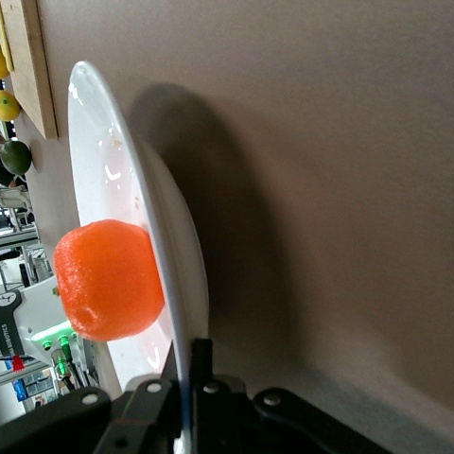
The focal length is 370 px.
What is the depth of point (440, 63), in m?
0.074
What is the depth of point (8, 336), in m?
0.643
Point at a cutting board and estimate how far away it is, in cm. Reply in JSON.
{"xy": [21, 33], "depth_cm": 46.0}
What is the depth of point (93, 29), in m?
0.265
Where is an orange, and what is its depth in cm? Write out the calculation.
Position in the image: (105, 265)
Endpoints: (93, 223), (122, 337)
Apparent span = √((122 - 93)² + (337 - 223)²) = 118 px
Physical span ≈ 6.2 cm
Depth = focal length × physical span / apparent span = 370 × 6.2 / 118 = 19.4 cm
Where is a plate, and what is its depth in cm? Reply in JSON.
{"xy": [124, 183], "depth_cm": 24.2}
